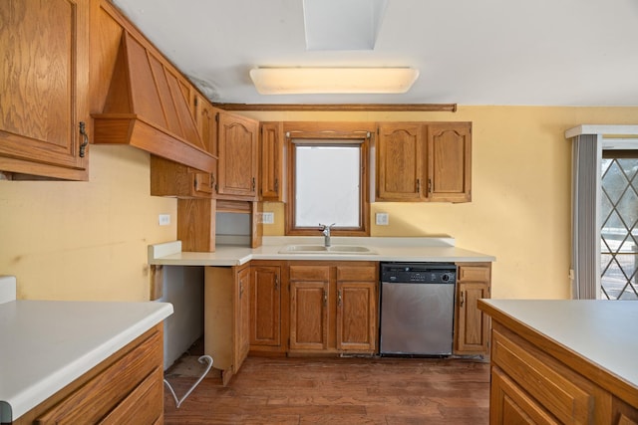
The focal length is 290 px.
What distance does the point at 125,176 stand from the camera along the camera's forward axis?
5.53ft

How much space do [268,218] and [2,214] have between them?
1.89 meters

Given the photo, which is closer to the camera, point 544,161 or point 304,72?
point 304,72

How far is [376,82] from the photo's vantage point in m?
2.09

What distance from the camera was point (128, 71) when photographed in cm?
132

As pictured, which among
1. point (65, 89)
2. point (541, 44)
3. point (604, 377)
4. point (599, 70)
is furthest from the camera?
point (599, 70)

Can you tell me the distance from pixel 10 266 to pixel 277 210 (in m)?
1.92

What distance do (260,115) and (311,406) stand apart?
241cm

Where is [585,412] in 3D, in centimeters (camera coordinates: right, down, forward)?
(64, 48, 69)

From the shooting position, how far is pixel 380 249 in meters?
2.58

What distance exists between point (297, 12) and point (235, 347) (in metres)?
2.06

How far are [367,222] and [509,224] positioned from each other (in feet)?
4.46

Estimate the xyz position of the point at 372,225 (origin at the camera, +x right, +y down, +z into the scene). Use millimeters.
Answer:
(517, 126, 2770)

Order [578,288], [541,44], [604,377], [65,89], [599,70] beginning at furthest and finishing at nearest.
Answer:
[578,288]
[599,70]
[541,44]
[65,89]
[604,377]

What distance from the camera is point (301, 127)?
2686mm

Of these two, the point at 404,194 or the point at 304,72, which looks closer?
the point at 304,72

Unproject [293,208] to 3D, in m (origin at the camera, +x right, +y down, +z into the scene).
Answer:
(-0.25, -0.04, 2.82)

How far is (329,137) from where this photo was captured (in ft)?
9.02

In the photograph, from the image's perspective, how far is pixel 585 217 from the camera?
8.47 feet

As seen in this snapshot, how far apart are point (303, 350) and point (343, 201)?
54.7 inches

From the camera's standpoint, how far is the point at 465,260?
7.20 feet

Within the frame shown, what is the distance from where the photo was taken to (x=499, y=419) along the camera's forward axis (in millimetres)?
1010
